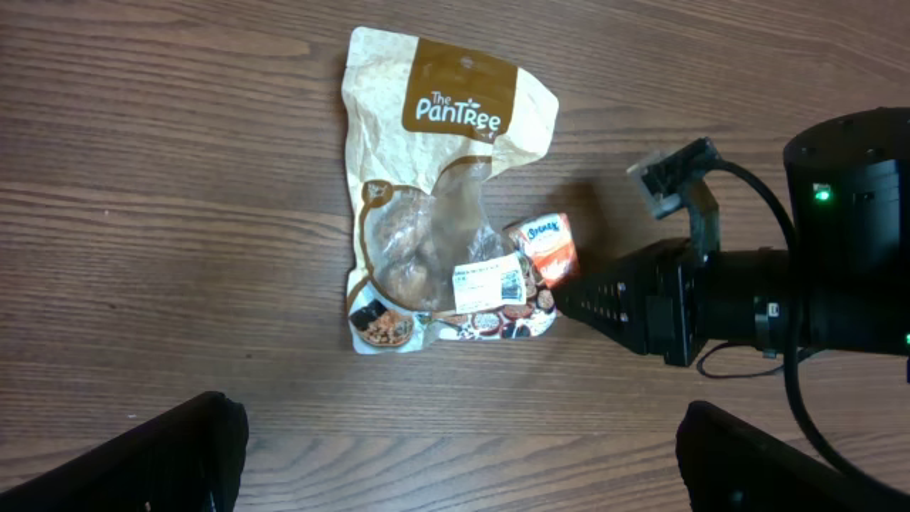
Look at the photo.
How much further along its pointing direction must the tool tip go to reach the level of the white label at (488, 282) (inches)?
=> 7.8 inches.
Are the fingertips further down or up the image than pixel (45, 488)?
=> Up.
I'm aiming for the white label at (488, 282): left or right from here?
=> Right.
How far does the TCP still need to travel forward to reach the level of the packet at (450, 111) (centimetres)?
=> 22.9 centimetres.
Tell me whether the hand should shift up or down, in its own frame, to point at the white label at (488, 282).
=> Down.
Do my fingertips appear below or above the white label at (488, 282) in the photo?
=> Below.
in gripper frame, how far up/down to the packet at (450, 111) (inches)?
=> Up: 1.0 inches.
